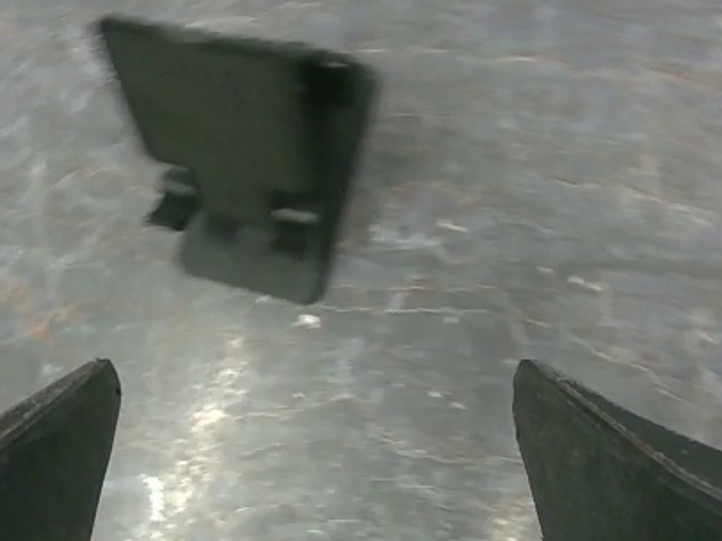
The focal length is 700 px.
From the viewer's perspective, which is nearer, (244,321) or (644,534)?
(644,534)

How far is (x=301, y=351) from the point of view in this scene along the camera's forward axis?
1.021ft

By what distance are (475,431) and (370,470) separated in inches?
1.89

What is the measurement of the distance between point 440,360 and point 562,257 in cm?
6.9

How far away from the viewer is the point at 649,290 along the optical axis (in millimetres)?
297

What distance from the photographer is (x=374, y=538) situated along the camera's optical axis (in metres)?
0.29

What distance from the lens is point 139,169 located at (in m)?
0.34

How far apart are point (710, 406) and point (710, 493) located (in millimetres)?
230

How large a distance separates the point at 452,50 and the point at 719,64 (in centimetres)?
11.5

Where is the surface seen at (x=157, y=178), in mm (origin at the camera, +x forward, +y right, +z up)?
(335, -99, 45)

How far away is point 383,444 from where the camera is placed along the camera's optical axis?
30.0 centimetres

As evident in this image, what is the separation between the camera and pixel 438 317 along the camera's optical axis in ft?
1.00

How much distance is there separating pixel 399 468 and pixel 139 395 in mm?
124

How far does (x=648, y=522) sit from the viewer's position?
91 millimetres

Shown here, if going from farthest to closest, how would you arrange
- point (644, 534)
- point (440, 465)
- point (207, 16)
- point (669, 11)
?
point (207, 16) > point (669, 11) > point (440, 465) > point (644, 534)

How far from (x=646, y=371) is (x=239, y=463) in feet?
0.58

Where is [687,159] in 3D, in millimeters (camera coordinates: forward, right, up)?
(304, 139, 47)

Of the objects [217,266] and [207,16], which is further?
[207,16]

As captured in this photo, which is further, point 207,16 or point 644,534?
point 207,16

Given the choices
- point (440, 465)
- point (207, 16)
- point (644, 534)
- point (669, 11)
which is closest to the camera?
point (644, 534)

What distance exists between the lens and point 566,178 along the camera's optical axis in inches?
12.17

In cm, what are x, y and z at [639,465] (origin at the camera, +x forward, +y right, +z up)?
(9.3, 3.7, -2.6)

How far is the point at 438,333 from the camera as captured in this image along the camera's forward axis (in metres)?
0.30
